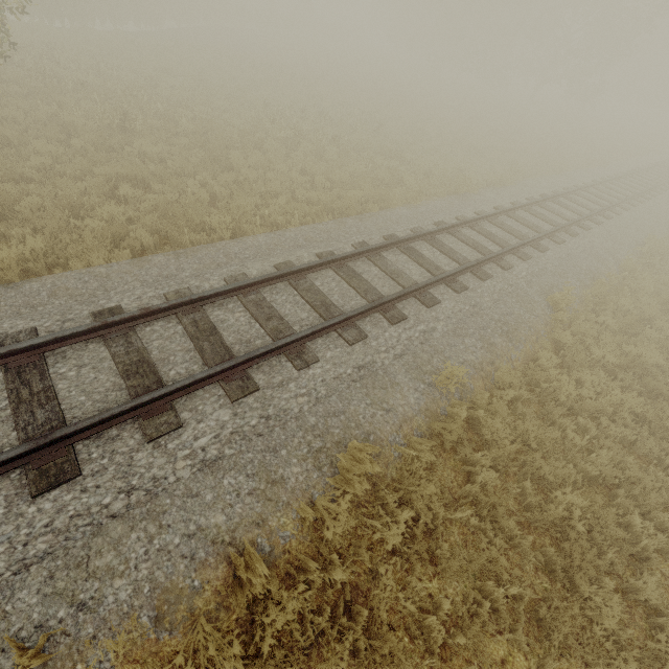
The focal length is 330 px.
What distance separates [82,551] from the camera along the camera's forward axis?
130 inches

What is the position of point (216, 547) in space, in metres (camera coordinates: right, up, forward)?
(-1.26, -2.27, 3.57)

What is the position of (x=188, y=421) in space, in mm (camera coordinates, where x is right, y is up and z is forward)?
(-1858, -1112, 4262)

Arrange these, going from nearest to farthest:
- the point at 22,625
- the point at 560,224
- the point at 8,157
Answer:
1. the point at 22,625
2. the point at 8,157
3. the point at 560,224

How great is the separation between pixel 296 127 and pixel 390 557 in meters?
15.1

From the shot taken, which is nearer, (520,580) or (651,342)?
(520,580)

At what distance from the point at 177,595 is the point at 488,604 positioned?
3.44 meters

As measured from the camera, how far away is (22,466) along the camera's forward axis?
358 cm

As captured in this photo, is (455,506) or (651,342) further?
(651,342)

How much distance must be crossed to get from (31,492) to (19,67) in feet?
59.7

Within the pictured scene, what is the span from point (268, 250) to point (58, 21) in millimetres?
29859

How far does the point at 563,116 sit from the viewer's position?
34.1m

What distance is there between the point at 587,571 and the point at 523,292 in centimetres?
601

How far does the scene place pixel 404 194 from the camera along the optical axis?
11.7m

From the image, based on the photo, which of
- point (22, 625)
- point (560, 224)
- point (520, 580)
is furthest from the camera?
point (560, 224)

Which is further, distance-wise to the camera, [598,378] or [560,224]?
[560,224]

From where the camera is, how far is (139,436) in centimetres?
403

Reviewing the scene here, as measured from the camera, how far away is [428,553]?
4391mm

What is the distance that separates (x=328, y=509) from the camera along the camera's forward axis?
12.8ft

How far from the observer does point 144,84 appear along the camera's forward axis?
14.7 metres

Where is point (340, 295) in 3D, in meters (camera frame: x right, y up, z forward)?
(0.11, 0.78, 6.66)

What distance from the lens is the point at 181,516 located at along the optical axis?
145 inches
